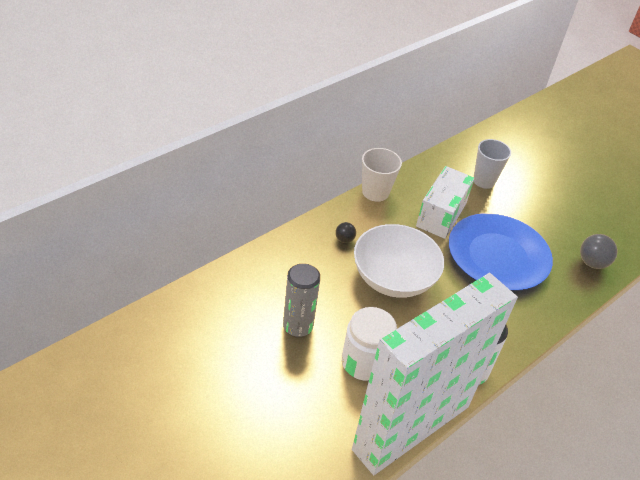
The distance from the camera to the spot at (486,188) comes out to 157 centimetres.
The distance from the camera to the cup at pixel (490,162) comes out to 151 centimetres.
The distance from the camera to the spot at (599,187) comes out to 161 centimetres.
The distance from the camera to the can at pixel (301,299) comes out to 118 centimetres.
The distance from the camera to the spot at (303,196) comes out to 180 centimetres.
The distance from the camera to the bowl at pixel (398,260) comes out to 139 centimetres.
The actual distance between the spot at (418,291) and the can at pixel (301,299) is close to 22 centimetres.
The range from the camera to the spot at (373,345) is 114 centimetres.
